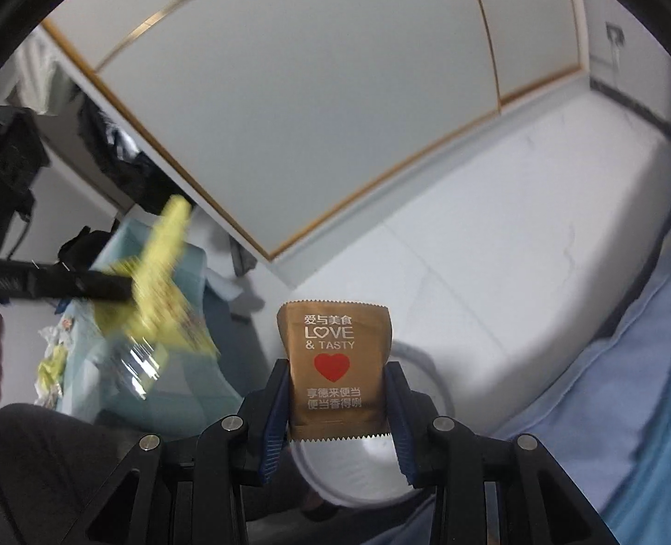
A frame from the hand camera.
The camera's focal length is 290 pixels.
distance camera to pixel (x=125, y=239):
401 mm
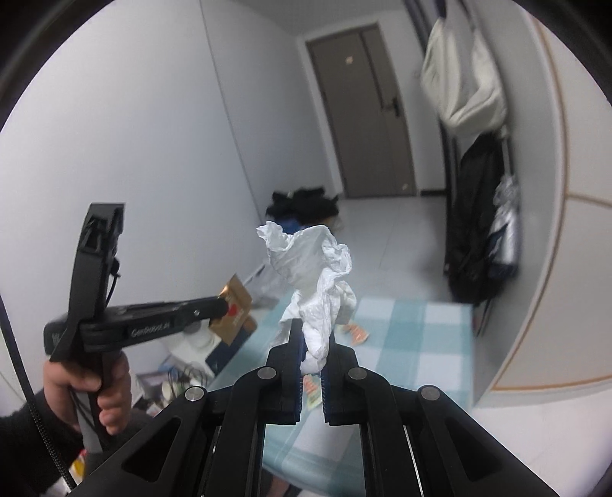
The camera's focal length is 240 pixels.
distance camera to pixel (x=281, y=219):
1447 mm
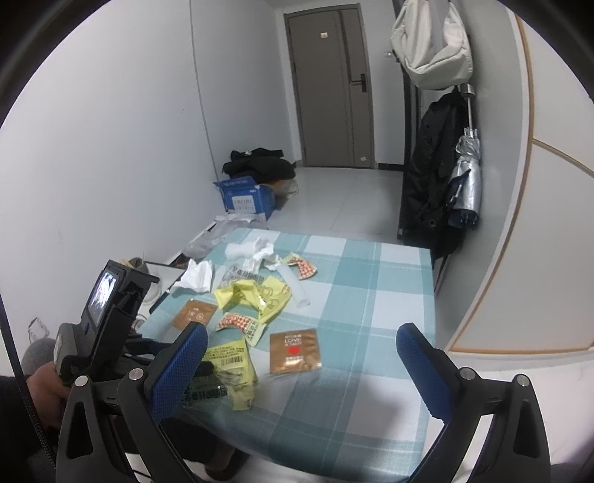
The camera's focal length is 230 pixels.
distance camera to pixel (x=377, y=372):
234 mm
